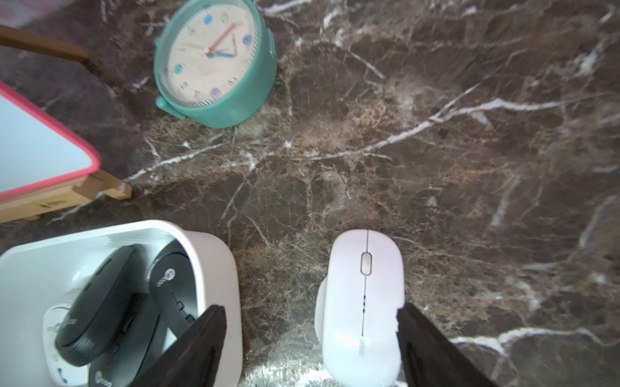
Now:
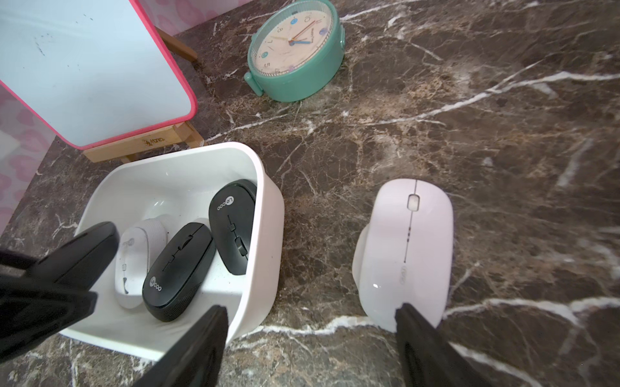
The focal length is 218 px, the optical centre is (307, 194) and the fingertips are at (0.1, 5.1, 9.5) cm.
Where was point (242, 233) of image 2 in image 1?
[192, 309]
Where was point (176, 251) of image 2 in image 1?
[119, 336]
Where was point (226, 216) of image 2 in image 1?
[170, 293]
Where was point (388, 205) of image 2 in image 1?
[343, 268]
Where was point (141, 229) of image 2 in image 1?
[66, 309]
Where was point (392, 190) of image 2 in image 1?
[345, 246]
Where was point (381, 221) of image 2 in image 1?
[337, 289]
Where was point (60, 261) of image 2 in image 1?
out of view
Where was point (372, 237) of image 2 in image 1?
[330, 306]
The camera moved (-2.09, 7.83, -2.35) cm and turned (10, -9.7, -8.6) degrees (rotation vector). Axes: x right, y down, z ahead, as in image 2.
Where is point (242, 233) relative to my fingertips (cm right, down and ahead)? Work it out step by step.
Same point in image 1: (192, 309)
Lens distortion: small
Without the rotation = (192, 309) rotated by (-10, 9.7, 8.6) degrees = (208, 334)
Parallax in y = 334 − 233 = 101 px
Pixels from centre = 334 − 194 = 140 px
Depth = (focal length × move down − pixels from centre × move ahead) / parallax = (218 × 7.83 − 140 × (-2.35)) / 101 = (1706.94 − (-329)) / 101 = 2035.94 / 101 = 20.2 cm
Right of the camera ≈ -6.0 cm
Down from the camera ≈ 3.4 cm
From the fingertips = (right, down, depth) − fingertips = (-6.0, 3.4, 20.2) − (0.1, 5.1, 9.5) = (-6.1, -1.7, 10.7) cm
Between the fingers? no
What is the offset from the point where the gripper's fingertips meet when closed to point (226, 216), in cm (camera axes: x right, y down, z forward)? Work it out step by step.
Same point in image 1: (170, 293)
Lens distortion: small
Without the rotation = (170, 293) rotated by (-10, 9.7, 8.6) degrees = (192, 311)
Parallax in y = 311 − 216 = 95 px
Pixels from centre = 311 − 194 = 117 px
Depth = (focal length × move down − pixels from centre × move ahead) / parallax = (218 × 7.83 − 117 × (-2.35)) / 95 = (1706.94 − (-274.95)) / 95 = 1981.89 / 95 = 20.9 cm
Right of the camera = (x − centre x) × depth / focal length = (226 − 307) × 20.9 / 218 = -7.8 cm
Down from the camera = (y − centre y) × depth / focal length = (216 − 194) × 20.9 / 218 = 2.1 cm
From the fingertips = (right, down, depth) − fingertips = (-7.8, 2.1, 20.9) − (0.1, 5.1, 9.5) = (-7.9, -3.0, 11.4) cm
Between the fingers? no
